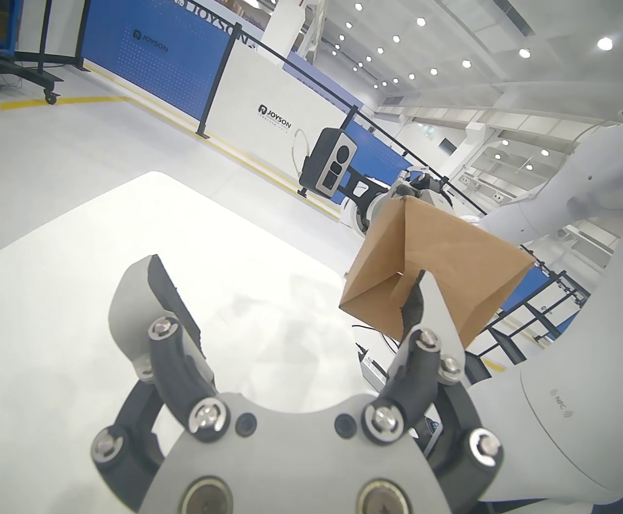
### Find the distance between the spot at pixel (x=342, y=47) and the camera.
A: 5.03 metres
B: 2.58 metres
A

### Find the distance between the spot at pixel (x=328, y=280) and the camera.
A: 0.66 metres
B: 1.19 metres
A

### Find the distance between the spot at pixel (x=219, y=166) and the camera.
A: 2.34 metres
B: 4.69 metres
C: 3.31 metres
A

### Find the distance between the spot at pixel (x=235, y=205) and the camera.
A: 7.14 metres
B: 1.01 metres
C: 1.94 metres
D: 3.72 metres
C

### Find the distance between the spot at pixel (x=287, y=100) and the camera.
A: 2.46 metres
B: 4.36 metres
A

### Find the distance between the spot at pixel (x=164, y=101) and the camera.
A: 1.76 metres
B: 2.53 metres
B

